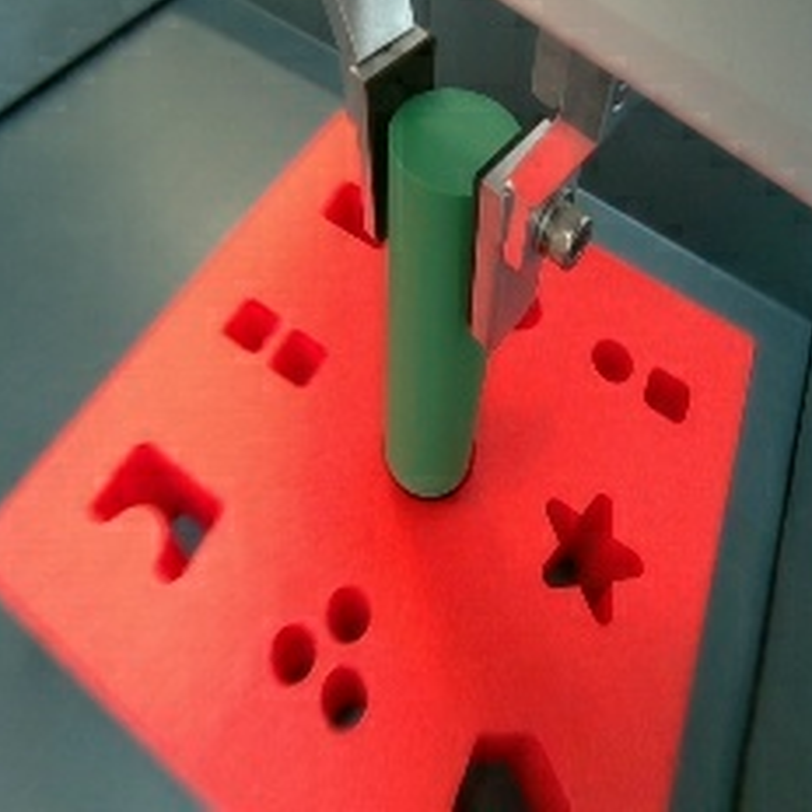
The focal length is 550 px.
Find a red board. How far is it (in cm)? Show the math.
Location: (334, 635)
Endpoints: (110, 378), (692, 670)
Span in pixels = sqrt((692 - 110)^2 + (670 - 378)^2) = 651 px
Physical span ≈ 23.2 cm
Distance = focal length * physical span / span in pixels = 550 * 23.2 / 651 = 19.6 cm
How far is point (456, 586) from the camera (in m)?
0.191
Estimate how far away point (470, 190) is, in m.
0.118
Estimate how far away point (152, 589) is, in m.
0.184
